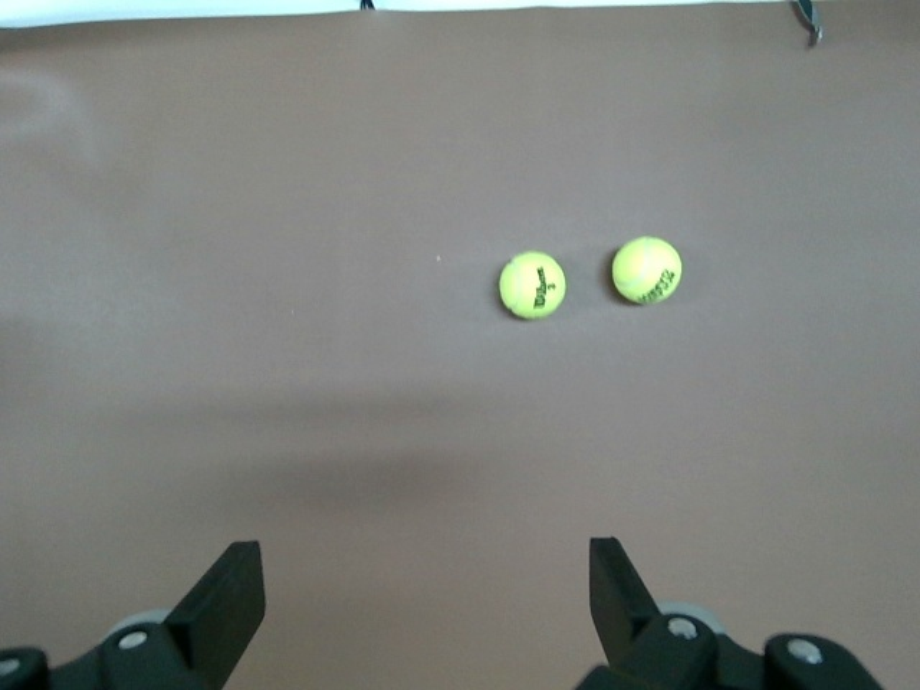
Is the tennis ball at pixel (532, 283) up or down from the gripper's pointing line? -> up
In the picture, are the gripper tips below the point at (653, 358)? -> yes
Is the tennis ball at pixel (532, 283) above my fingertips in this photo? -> yes
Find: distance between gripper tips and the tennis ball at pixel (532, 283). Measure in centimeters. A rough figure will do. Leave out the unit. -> 42
